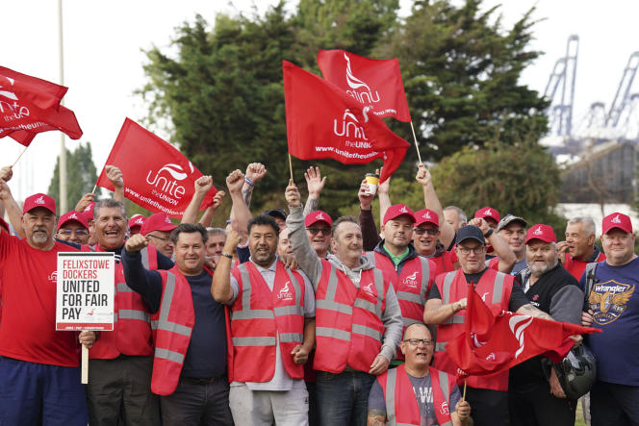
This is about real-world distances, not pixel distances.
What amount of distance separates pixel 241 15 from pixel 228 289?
114 feet

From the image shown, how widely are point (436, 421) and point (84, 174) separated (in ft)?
245

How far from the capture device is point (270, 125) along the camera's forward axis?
34.0m

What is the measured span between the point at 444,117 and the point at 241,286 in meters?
28.6

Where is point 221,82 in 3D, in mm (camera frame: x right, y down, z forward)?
(-4181, -5602, 34094)

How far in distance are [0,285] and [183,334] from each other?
1.68 m

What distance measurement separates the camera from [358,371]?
6.99 m

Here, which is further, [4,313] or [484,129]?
[484,129]

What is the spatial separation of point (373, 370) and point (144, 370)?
199cm

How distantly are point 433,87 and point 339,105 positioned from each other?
27.0 meters

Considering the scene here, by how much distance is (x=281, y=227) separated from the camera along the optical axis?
28.5 feet

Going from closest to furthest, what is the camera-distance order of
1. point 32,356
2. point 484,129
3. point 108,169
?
point 32,356, point 108,169, point 484,129

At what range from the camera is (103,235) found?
7.21 meters

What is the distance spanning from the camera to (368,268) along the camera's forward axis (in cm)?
732

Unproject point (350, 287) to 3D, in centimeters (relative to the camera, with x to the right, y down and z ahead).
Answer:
(28, 67, 717)

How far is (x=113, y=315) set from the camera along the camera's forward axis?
6641mm

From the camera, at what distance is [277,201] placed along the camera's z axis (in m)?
32.3

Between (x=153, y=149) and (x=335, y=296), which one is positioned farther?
(x=153, y=149)

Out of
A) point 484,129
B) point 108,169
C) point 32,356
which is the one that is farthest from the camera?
point 484,129

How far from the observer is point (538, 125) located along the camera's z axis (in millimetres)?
35031

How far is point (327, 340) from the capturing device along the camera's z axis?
6961 millimetres

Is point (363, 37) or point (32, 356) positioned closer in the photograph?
point (32, 356)

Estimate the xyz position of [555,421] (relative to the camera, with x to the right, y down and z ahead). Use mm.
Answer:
(2119, 1873, 7145)
